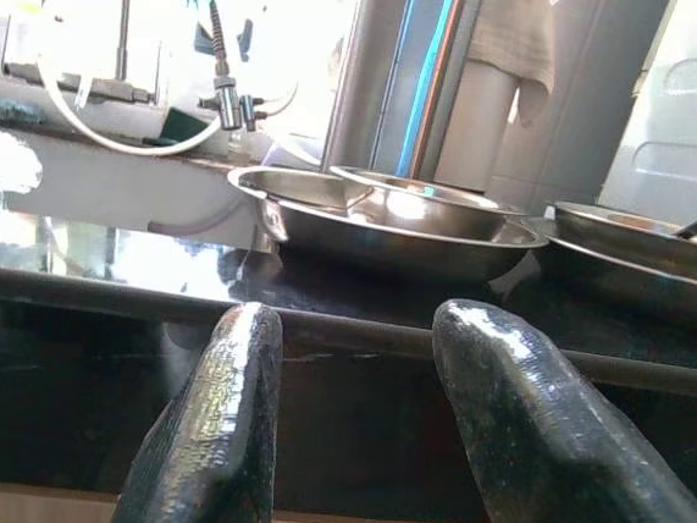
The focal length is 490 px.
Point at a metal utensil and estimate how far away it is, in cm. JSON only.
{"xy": [397, 231], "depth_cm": 23.3}
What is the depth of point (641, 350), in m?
0.242
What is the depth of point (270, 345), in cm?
8.4
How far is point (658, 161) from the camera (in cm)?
53.4
